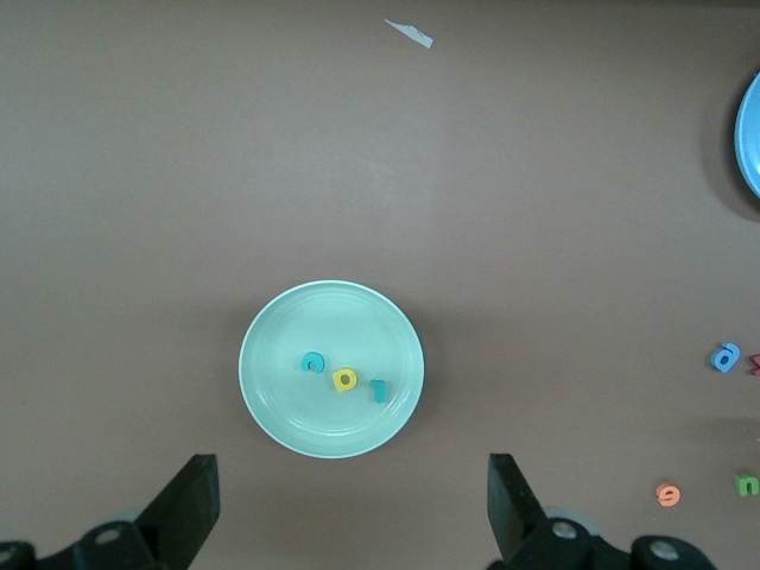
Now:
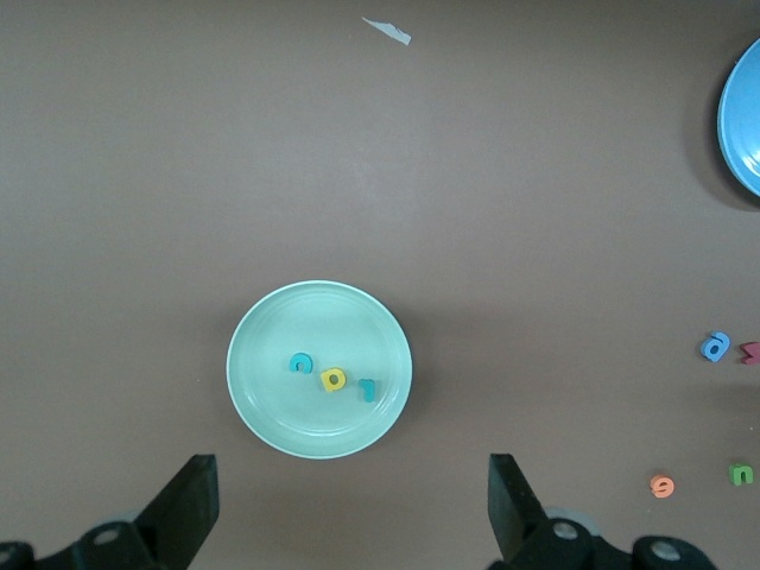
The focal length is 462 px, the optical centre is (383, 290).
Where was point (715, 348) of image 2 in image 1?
[725, 359]
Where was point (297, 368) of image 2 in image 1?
[309, 367]
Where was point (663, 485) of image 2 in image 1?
[669, 493]
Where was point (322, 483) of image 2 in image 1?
[329, 483]
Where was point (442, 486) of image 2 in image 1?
[449, 488]
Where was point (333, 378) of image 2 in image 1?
[344, 378]
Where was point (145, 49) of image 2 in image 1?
[167, 44]
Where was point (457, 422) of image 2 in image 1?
[466, 425]
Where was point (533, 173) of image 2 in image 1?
[550, 180]
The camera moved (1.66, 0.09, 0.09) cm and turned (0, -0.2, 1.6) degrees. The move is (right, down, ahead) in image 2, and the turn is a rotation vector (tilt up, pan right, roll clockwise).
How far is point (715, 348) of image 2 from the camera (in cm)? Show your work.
Match in image 1: (725, 359)
Lens distortion: small
With the camera's turn undone = (725, 359) rotated by (0, 0.2, -1.6) degrees = (729, 350)
Parallax in x = 729 - 715 = 14 px
Pixels from centre = 729 - 383 = 346 px
Depth = (focal length * move right - pixels from centre * move ahead) / parallax = (462 * 1.66 - 346 * 0.09) / 14 = (766.92 - 31.14) / 14 = 735.78 / 14 = 52.6 cm
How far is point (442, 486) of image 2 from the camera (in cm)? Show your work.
Match in image 1: (449, 488)
Lens distortion: small
With the camera's turn undone = (449, 488) rotated by (0, 0.2, -1.6) degrees = (456, 486)
Parallax in x = 456 - 442 = 14 px
Pixels from centre = 456 - 383 = 73 px
Depth = (focal length * move right - pixels from centre * move ahead) / parallax = (462 * 1.66 - 73 * 0.09) / 14 = (766.92 - 6.57) / 14 = 760.35 / 14 = 54.3 cm
